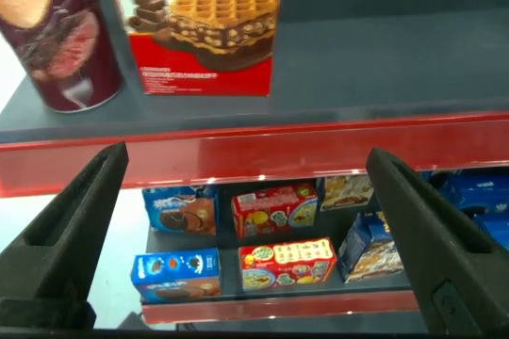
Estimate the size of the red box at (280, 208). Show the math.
Actual size ≈ 14.1 cm
Endpoints: (234, 217), (316, 202)
Size in the image = sqrt((316 - 234)^2 + (217 - 202)^2) = 83 px
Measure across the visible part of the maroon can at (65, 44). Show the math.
Actual size ≈ 5.6 cm
Endpoints: (20, 59), (106, 32)
Size in the image = sqrt((106 - 20)^2 + (59 - 32)^2) = 90 px
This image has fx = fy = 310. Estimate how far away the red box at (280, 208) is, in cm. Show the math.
Depth = focal length * actual size / size in the image = 310 * 14.1 / 83 = 52.7 cm
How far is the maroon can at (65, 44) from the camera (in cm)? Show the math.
Depth = focal length * actual size / size in the image = 310 * 5.6 / 90 = 19.3 cm
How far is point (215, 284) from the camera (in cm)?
46.7
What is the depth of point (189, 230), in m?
0.565
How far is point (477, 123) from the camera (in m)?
0.207
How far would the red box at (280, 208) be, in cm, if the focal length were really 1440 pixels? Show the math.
Depth = focal length * actual size / size in the image = 1440 * 14.1 / 83 = 244.6 cm
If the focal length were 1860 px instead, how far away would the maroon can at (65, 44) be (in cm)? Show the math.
Depth = focal length * actual size / size in the image = 1860 * 5.6 / 90 = 115.7 cm
